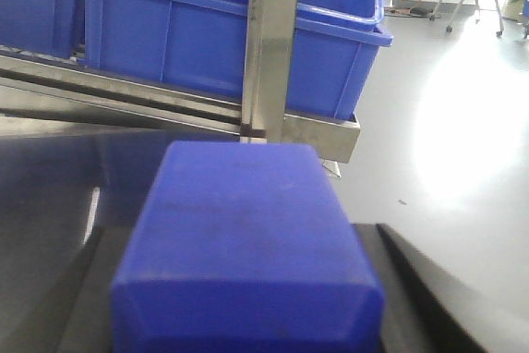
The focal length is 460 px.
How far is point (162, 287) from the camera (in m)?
0.070
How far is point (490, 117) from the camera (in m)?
2.495
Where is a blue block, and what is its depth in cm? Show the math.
Position in the image: (245, 272)
Edges: (125, 255), (365, 255)
Span in the image = 365 − 125 = 240 px
True span ≈ 4.1 cm
Distance from the camera = focal length × true span / span in the image = 460 × 4.1 / 240 = 7.9 cm
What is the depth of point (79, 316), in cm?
7.9
